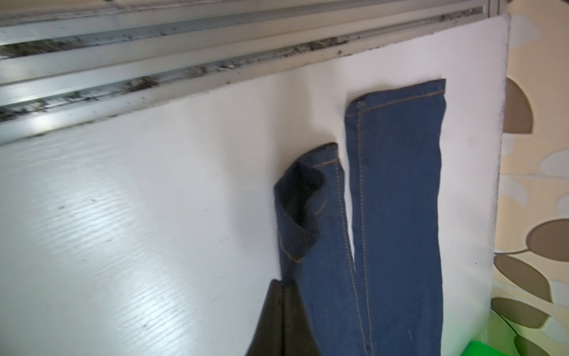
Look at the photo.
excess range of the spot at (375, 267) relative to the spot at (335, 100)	6.8 centimeters.
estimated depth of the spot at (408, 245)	29.2 centimeters.
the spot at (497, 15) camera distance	29.9 centimeters.
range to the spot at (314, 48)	20.6 centimeters.
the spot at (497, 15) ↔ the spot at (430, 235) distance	32.7 centimeters.
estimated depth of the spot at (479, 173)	35.1 centimeters.
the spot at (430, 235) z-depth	31.4 centimeters.
